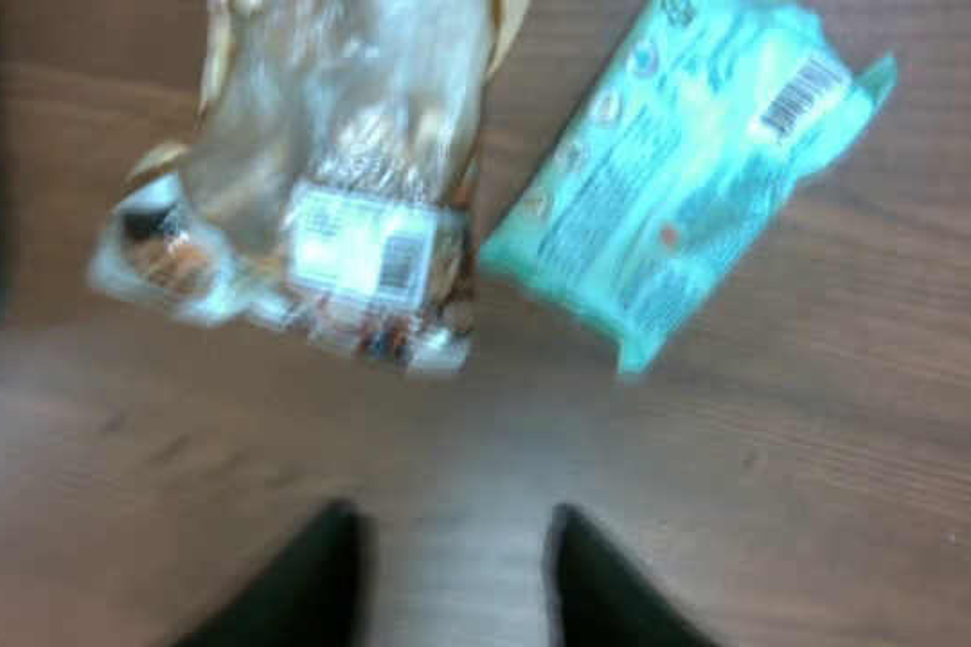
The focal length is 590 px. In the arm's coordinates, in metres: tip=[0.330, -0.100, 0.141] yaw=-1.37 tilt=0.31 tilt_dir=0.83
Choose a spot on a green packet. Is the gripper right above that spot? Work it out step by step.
Green packet: pixel (729, 106)
Where the gripper would land: (520, 334)
Offset right in the image ≈ 0.066 m
Offset up in the image ≈ 0.084 m
Image right, in the arm's axes = (cos(yaw), sin(yaw)) = (cos(-1.37), sin(-1.37)) = (0.199, -0.980)
Image up, in the arm's axes = (-sin(yaw), cos(yaw)) = (0.980, 0.199)
Move = offset right × image right + offset up × image up = 0.066 × (0.199, -0.980) + 0.084 × (0.980, 0.199) = (0.095, -0.048) m
New position = tip + move = (0.330, -0.100) + (0.095, -0.048) = (0.425, -0.148) m
Length of the move = √(0.095² + (-0.048)²) = 0.106 m
Lined up (within 0.02 m)? 0.106 ≥ 0.02, so no
